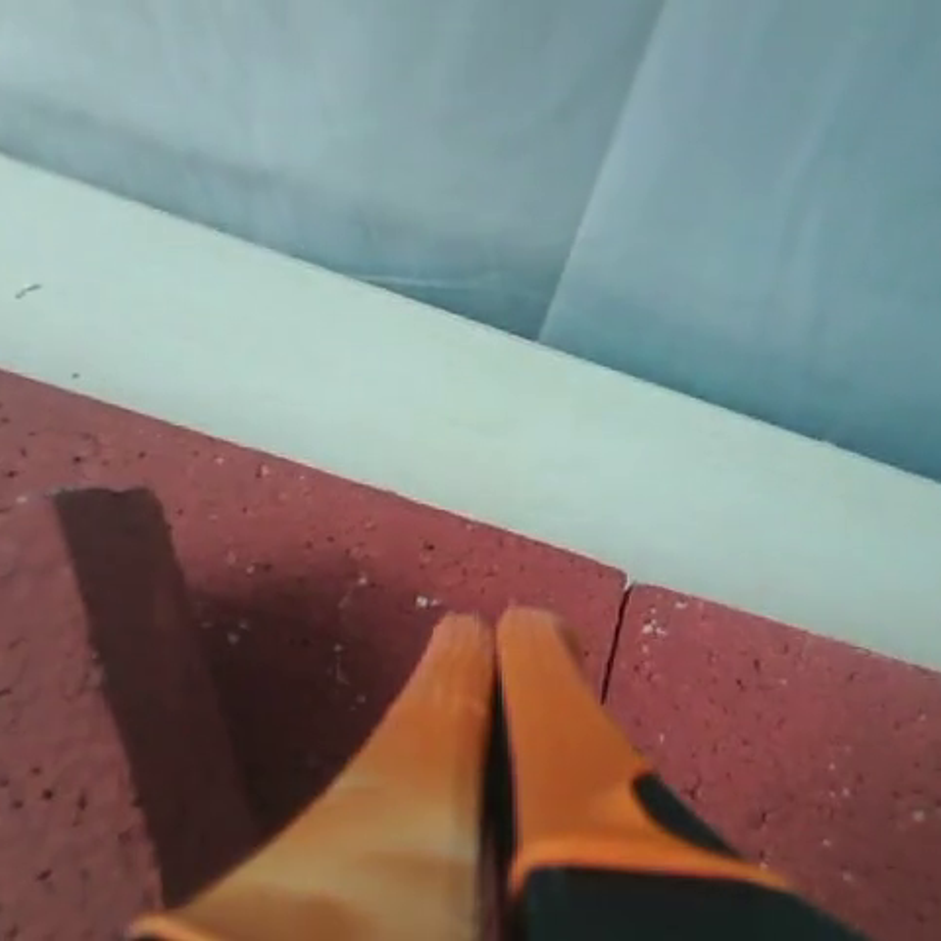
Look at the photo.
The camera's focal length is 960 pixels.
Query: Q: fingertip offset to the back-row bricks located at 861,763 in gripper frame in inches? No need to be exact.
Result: right by 3 in, down by 3 in and forward by 3 in
